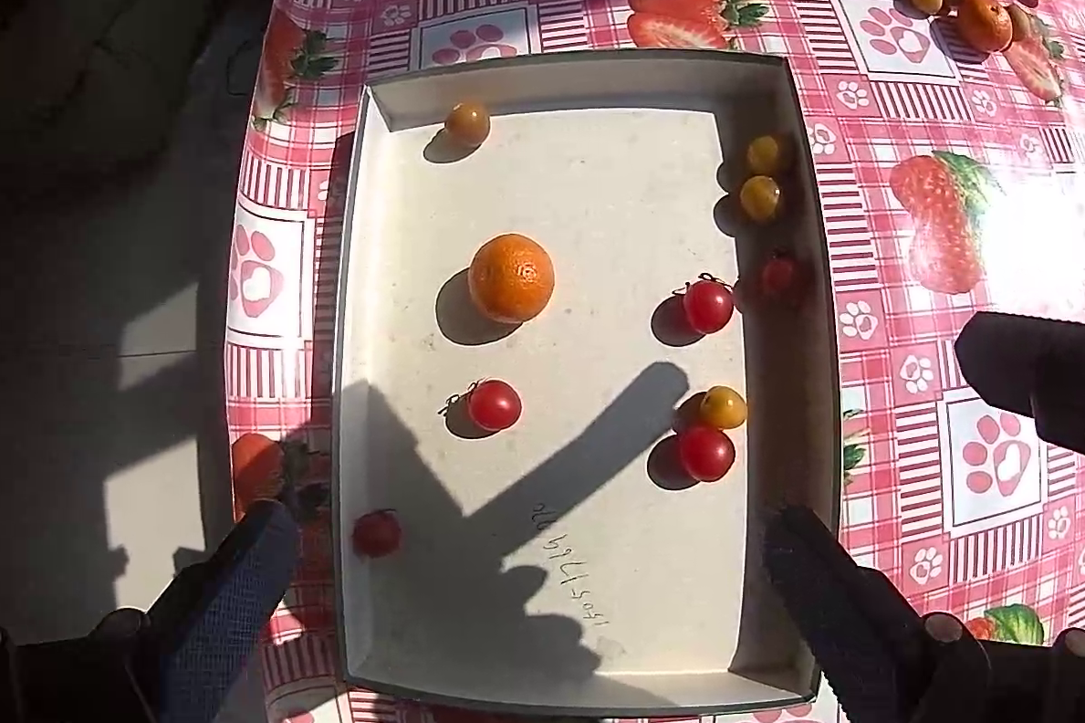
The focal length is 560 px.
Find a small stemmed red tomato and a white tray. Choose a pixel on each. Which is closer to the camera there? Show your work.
Small stemmed red tomato: pixel (704, 451), depth ≈ 22.0 cm
White tray: pixel (613, 154), depth ≈ 26.4 cm
Compare the depths: 22.0 < 26.4
Closer to the camera: small stemmed red tomato
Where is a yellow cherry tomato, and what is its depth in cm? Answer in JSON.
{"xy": [725, 410], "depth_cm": 22.3}
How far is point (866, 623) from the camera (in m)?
0.07
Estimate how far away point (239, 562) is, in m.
0.08
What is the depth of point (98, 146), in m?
0.75
